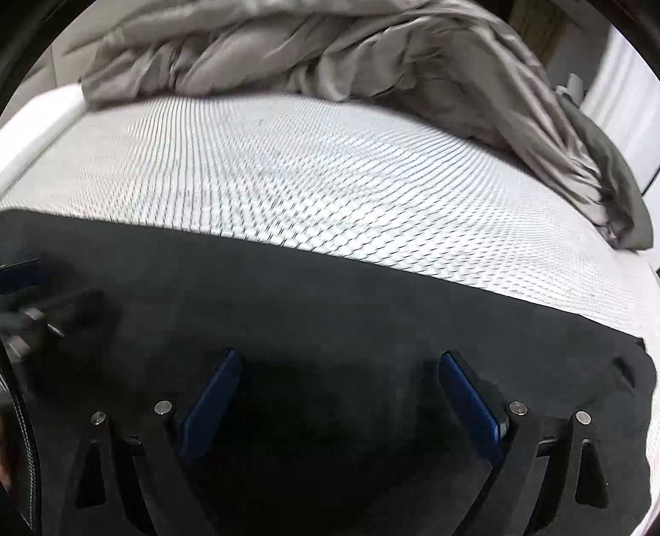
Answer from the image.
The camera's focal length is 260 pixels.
farther from camera (the spot at pixel <472, 409> vs the spot at pixel <381, 372>):
The spot at pixel <381, 372>.
depth reading for the spot at pixel <346, 358>:
13.4cm.
camera range to the spot at pixel <359, 356>:
13.6cm.
closest to lens, the spot at pixel <384, 325> or the spot at pixel <199, 437>:
The spot at pixel <199, 437>.
depth of the spot at pixel <385, 361>:
13.6cm.
range the spot at pixel <346, 358> to the spot at pixel <472, 409>:
7.1cm.
